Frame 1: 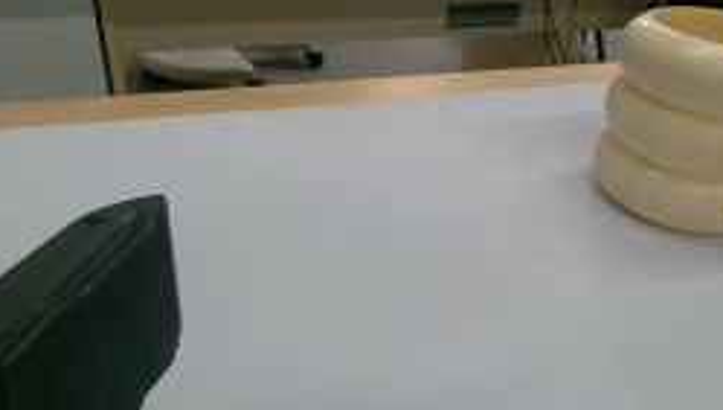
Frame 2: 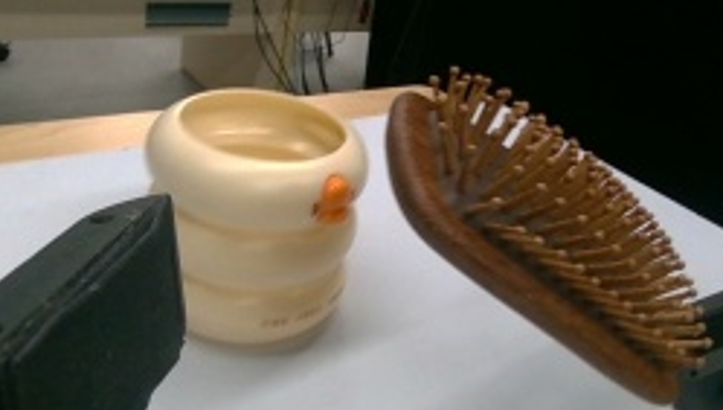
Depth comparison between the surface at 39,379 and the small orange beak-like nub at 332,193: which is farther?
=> Between the surface at 39,379 and the small orange beak-like nub at 332,193, the more distant from the lens is the small orange beak-like nub at 332,193.
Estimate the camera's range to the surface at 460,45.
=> The estimated depth of the surface at 460,45 from the camera is 1567 millimeters.
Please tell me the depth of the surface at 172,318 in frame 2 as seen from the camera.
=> Seen from the camera, the surface at 172,318 in frame 2 lies at a depth of 94 millimeters.
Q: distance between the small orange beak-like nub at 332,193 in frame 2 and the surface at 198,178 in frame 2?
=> The small orange beak-like nub at 332,193 in frame 2 and the surface at 198,178 in frame 2 sit about 55 millimeters from each other.
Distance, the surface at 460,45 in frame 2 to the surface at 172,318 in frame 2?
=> The surface at 460,45 in frame 2 and the surface at 172,318 in frame 2 are 1558 millimeters apart.
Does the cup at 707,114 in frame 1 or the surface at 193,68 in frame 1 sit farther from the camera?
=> Seen from the camera, of the cup at 707,114 in frame 1 and the surface at 193,68 in frame 1 the further one is the surface at 193,68 in frame 1.
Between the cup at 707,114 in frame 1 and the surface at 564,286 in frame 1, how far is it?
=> The 3D distance between the surface at 564,286 in frame 1 and the cup at 707,114 in frame 1 comes to 107 millimeters.
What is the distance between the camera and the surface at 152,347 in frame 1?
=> The camera's distance to the surface at 152,347 in frame 1 comes out to 87 millimeters.
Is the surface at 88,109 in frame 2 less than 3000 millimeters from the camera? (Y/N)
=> Y
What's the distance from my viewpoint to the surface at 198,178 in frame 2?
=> From where the picture was taken, the surface at 198,178 in frame 2 is about 264 millimeters away.
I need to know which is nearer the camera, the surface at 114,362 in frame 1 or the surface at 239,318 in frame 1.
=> Between the surface at 114,362 in frame 1 and the surface at 239,318 in frame 1, the one that comes first in depth is the surface at 114,362 in frame 1.
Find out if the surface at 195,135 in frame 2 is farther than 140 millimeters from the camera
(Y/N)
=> Y
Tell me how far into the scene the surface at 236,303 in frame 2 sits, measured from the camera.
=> The depth of the surface at 236,303 in frame 2 is 293 millimeters.
